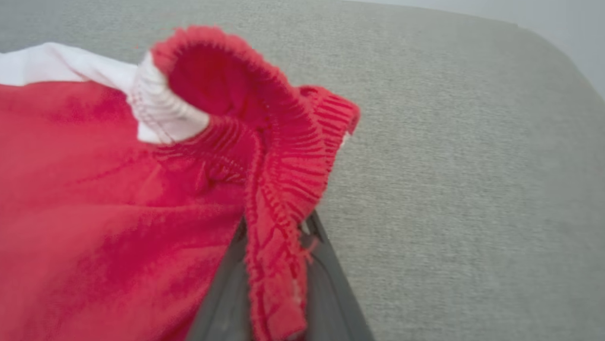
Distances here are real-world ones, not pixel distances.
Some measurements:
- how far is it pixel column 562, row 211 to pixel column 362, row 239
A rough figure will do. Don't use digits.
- five inches
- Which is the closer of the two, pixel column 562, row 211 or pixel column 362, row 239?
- pixel column 362, row 239
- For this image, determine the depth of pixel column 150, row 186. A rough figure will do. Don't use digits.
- five inches
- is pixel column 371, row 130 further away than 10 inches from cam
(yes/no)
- no
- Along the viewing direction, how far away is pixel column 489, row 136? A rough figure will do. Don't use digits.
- seven inches
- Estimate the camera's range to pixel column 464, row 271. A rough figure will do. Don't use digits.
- five inches
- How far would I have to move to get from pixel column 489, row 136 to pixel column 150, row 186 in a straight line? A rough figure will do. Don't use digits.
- eight inches
